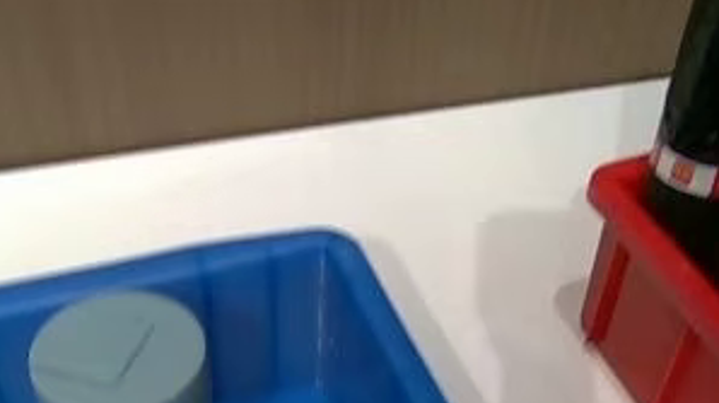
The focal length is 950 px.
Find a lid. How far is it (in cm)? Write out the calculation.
Position in the image: (114, 363)
Endpoints: (33, 387), (206, 368)
Span in pixels = sqrt((206 - 33)^2 + (387 - 368)^2) = 174 px
True span ≈ 4.7 cm
Depth = focal length * true span / span in pixels = 950 * 4.7 / 174 = 25.7 cm
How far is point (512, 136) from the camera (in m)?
0.509
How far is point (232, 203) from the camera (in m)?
0.464
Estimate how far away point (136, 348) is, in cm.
26.6
